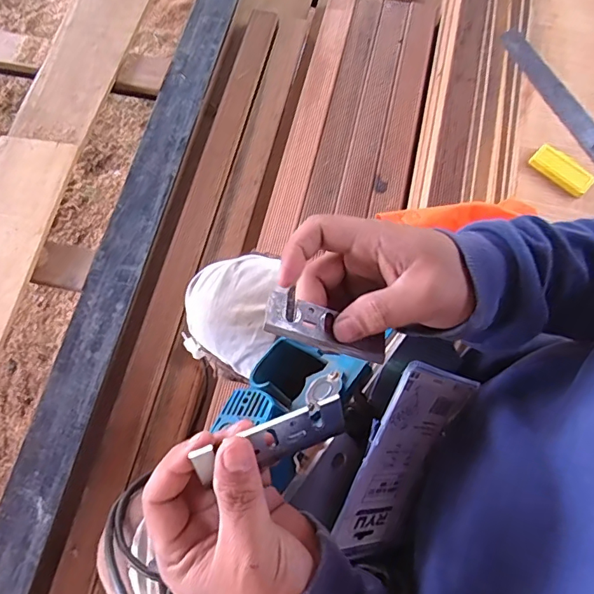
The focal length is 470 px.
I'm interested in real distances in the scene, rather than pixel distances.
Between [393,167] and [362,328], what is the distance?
842 millimetres

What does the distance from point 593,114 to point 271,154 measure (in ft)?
2.075

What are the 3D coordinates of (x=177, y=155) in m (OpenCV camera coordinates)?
(-0.255, -0.303, 1.005)

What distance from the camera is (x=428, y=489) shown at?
0.368 m

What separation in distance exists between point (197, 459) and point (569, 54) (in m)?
0.870

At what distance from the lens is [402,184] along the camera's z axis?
102.5cm

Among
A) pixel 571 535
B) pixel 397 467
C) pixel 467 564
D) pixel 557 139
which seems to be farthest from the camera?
pixel 557 139

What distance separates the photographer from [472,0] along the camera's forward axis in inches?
40.46

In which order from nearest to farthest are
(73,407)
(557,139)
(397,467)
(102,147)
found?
1. (397,467)
2. (557,139)
3. (73,407)
4. (102,147)

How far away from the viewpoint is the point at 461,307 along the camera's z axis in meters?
0.269

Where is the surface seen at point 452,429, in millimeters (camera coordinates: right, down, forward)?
(125, 107, 378)

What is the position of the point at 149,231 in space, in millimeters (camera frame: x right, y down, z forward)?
(-300, -133, 950)

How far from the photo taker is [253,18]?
4.025 feet

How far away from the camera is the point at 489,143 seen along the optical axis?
78.2 centimetres

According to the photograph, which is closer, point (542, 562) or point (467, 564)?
point (542, 562)

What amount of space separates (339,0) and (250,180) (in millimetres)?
586

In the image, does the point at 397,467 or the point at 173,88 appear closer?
the point at 397,467

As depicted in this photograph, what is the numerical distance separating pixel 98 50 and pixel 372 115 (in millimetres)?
651

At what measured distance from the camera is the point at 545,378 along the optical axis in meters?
0.334

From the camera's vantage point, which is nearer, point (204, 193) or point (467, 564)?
point (467, 564)

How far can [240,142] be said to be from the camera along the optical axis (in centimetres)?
109.8

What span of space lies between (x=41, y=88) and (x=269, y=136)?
1.711 ft

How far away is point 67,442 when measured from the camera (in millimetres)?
807
